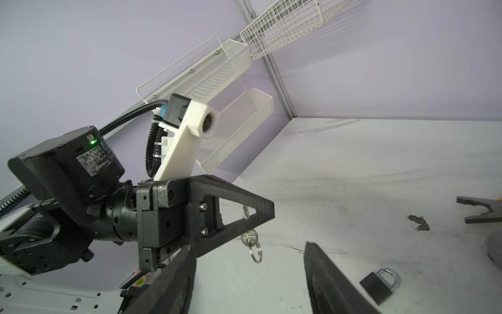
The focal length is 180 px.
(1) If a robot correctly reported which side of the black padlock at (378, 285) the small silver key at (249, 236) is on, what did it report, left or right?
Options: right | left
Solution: left
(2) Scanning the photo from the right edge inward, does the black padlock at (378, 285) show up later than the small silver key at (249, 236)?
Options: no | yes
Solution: no
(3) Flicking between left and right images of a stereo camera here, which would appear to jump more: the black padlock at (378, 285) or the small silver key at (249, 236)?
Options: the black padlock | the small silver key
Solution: the small silver key
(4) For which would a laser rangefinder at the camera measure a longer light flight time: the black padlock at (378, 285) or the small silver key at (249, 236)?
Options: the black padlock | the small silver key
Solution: the black padlock
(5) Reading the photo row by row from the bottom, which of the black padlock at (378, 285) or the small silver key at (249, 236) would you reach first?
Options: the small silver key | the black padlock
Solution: the black padlock
